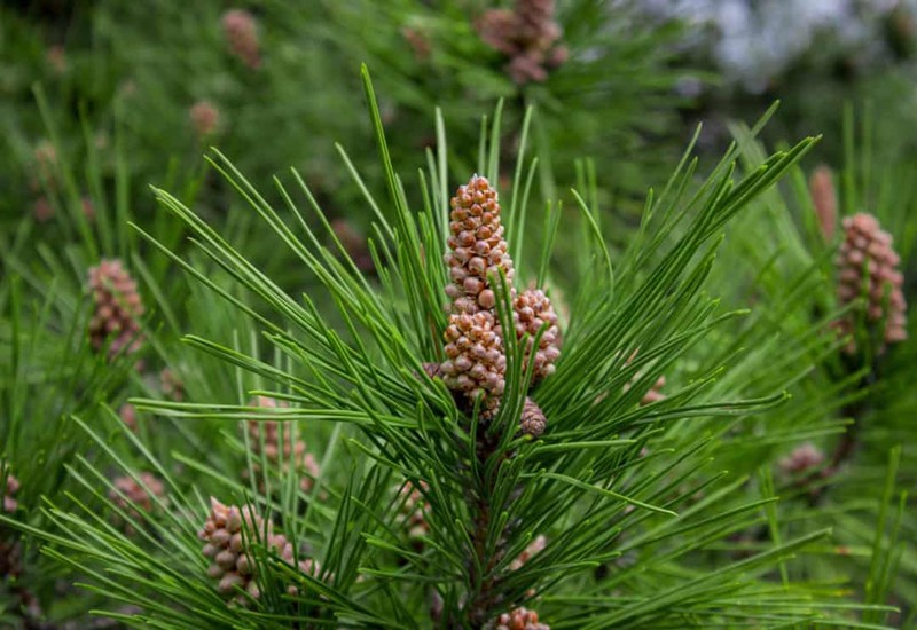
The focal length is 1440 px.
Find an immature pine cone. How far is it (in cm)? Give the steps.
Position in the image: (475, 297)
Edges: (475, 175), (484, 416)
Apparent span = √((484 − 475)² + (416 − 175)²) = 241 px
Physical span ≈ 6.0 cm
Distance = focal length × physical span ÷ apparent span = 1440 × 6.0 ÷ 241 = 35.9 cm
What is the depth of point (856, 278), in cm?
50.9
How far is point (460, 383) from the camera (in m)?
0.361
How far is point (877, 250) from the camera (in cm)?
50.3
